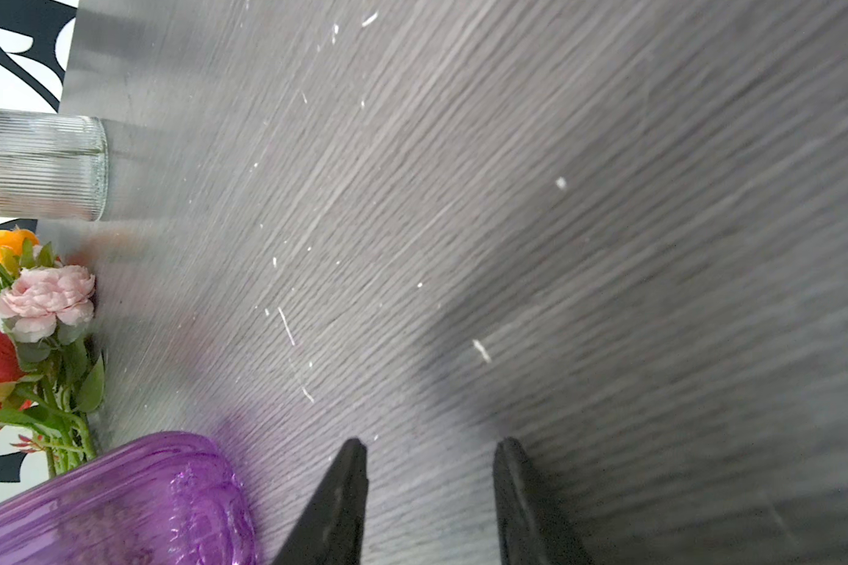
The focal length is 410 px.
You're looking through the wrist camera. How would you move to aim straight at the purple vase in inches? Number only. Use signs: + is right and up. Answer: [-4.6, -3.3]
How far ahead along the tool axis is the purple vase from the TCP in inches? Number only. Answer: 1.4
